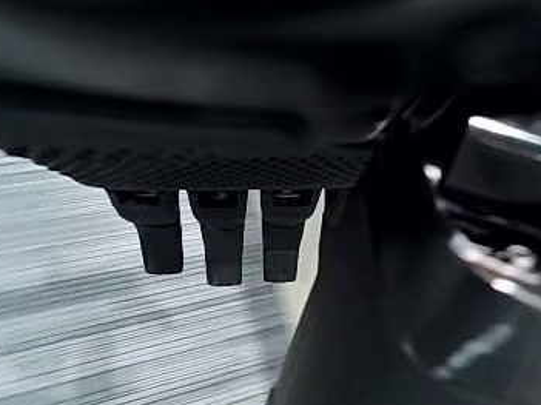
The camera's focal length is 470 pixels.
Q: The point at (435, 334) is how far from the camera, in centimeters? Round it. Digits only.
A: 6
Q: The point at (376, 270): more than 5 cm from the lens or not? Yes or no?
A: yes
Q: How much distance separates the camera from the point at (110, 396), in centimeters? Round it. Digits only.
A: 58
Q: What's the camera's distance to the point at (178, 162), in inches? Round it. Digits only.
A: 3
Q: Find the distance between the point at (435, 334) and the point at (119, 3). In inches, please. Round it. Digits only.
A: 2
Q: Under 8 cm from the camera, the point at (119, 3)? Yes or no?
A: yes
